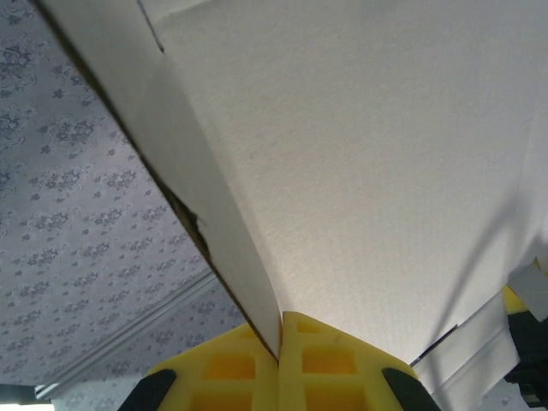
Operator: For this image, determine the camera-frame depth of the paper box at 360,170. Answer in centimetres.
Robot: 10.2 cm.
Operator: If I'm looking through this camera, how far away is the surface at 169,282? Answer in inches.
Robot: 33.7 in.
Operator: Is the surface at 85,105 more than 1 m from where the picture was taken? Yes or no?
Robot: No.
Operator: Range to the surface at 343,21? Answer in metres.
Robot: 0.085 m.
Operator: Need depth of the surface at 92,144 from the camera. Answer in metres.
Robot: 0.501 m.
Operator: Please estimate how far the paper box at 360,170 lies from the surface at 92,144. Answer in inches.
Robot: 20.0 in.
